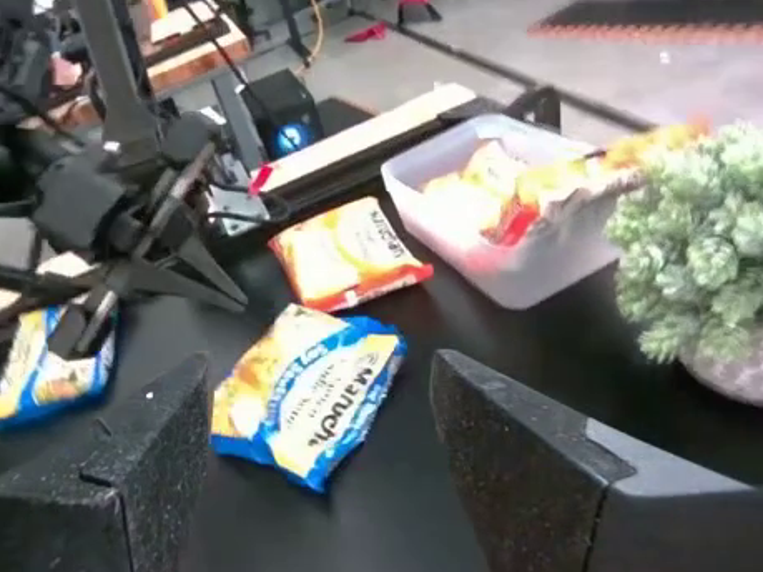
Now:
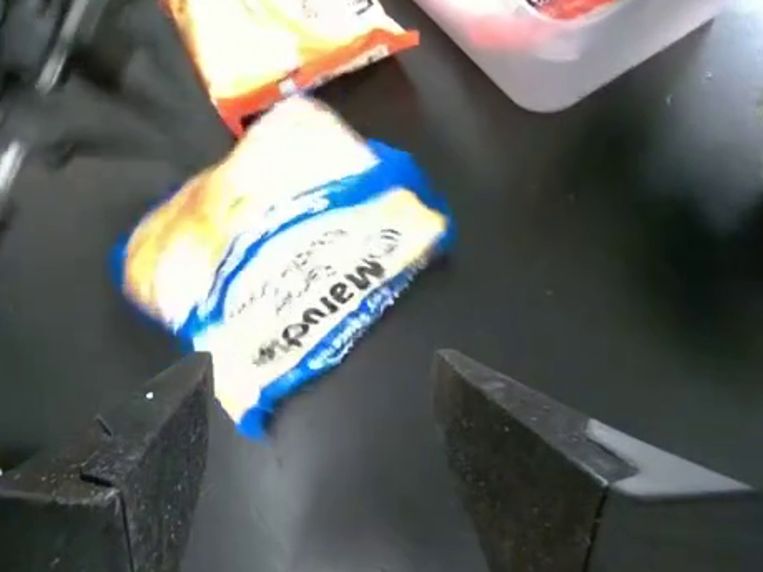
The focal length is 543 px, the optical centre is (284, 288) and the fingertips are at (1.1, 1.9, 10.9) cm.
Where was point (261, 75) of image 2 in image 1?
[334, 287]
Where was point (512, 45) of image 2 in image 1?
[486, 265]
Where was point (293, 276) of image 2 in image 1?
[320, 388]
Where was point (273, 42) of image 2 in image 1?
[343, 271]
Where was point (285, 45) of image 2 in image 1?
[350, 272]
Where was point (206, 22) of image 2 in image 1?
[303, 261]
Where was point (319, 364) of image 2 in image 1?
[349, 441]
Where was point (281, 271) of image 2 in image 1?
[312, 388]
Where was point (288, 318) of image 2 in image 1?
[322, 414]
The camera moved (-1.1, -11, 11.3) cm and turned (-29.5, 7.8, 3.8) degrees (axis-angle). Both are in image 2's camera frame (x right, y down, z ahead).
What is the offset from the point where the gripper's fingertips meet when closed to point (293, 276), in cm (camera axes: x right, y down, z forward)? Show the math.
Match in image 1: (320, 388)
Lens distortion: small
Corrected for the turn = (320, 388) rotated by (29.5, -7.8, -3.8) degrees = (241, 100)
Parallax in y = 100 - 276 = -176 px
Pixels from centre = 100 - 288 = -188 px
Depth = (focal length * move down - pixels from centre * move ahead) / parallax = (543 * (-11) - (-188) * 11.3) / (-176) = (-5973 - (-2124.4)) / (-176) = -3848.6 / (-176) = 21.9 cm
Right of the camera = (x - centre x) * depth / focal length = (293 - 284) * 21.9 / 543 = 0.4 cm
Down from the camera = (y - centre y) * depth / focal length = (276 - 288) * 21.9 / 543 = -0.5 cm
From the fingertips = (right, down, depth) - fingertips = (0.4, -0.5, 21.9) - (1.1, 1.9, 10.9) = (-0.7, -2.4, 11.0) cm
Between the fingers? no
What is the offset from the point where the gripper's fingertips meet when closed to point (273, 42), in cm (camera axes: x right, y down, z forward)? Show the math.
Match in image 1: (343, 271)
Lens distortion: small
Corrected for the turn = (343, 271) rotated by (29.5, -7.8, -3.8) degrees = (259, -43)
Parallax in y = -43 - 42 = -85 px
Pixels from centre = -43 - 288 = -331 px
Depth = (focal length * move down - pixels from centre * move ahead) / parallax = (543 * (-11) - (-331) * 11.3) / (-85) = (-5973 - (-3740.3)) / (-85) = -2232.7 / (-85) = 26.3 cm
Right of the camera = (x - centre x) * depth / focal length = (273 - 284) * 26.3 / 543 = -0.5 cm
Down from the camera = (y - centre y) * depth / focal length = (42 - 288) * 26.3 / 543 = -11.9 cm
From the fingertips = (right, down, depth) - fingertips = (-0.5, -11.9, 26.3) - (1.1, 1.9, 10.9) = (-1.6, -13.8, 15.4) cm
Between the fingers? no
